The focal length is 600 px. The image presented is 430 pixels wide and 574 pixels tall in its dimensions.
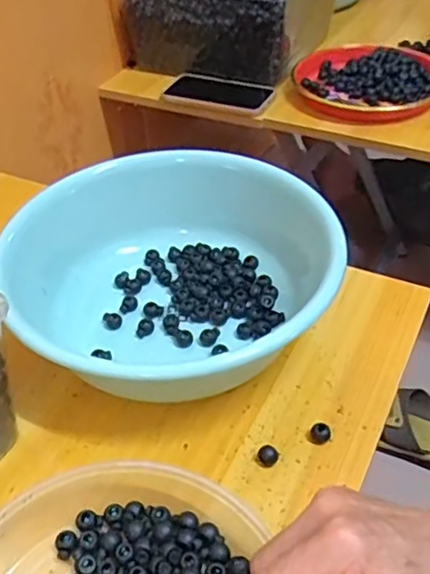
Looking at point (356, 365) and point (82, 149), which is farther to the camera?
point (82, 149)

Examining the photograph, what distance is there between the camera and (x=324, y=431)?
47.7 cm

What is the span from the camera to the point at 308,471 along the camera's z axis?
1.514 ft

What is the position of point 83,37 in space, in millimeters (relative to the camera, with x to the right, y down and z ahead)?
(-201, -378, 914)

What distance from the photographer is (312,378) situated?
0.530 meters

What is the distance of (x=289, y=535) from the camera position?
0.976ft

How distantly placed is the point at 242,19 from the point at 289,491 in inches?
26.86

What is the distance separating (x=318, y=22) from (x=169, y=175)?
64.1cm

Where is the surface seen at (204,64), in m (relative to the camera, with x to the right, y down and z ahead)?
(-0.017, -0.348, 0.953)

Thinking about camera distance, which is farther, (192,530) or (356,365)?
(356,365)

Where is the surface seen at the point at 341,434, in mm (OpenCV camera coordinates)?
(100, 118, 484)

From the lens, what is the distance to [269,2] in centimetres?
83.5

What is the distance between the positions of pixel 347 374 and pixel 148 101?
0.585 meters

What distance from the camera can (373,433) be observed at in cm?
48.6

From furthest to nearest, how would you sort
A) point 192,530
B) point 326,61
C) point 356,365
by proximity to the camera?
point 326,61
point 356,365
point 192,530

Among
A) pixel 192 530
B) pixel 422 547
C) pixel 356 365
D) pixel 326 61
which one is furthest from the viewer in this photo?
pixel 326 61

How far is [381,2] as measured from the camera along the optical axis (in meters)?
1.143

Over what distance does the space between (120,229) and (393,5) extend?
2.705 feet

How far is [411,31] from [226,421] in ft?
3.183

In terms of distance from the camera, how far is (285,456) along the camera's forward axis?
0.469m

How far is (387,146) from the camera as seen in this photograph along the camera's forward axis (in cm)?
82.9

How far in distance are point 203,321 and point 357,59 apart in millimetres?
572

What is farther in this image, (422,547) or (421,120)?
(421,120)
